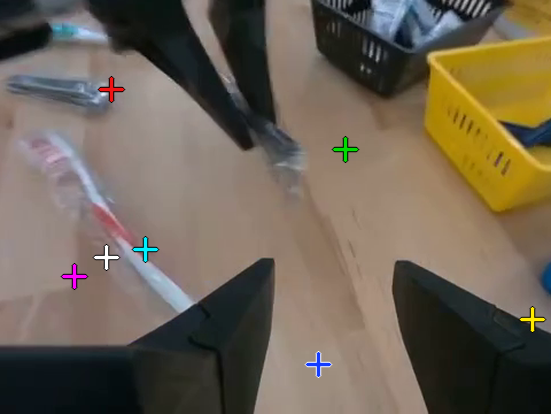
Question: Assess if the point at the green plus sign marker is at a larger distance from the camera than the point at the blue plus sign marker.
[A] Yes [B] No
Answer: A

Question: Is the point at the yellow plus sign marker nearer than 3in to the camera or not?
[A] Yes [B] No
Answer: B

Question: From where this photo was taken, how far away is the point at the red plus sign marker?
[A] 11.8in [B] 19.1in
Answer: A

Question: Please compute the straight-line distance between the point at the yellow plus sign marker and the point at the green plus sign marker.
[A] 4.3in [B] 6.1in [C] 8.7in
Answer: B

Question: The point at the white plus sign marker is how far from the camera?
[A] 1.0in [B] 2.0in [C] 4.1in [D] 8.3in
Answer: D

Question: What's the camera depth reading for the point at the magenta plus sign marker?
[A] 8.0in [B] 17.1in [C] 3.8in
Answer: A

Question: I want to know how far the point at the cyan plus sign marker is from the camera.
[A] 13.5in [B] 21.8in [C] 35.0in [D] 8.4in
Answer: D

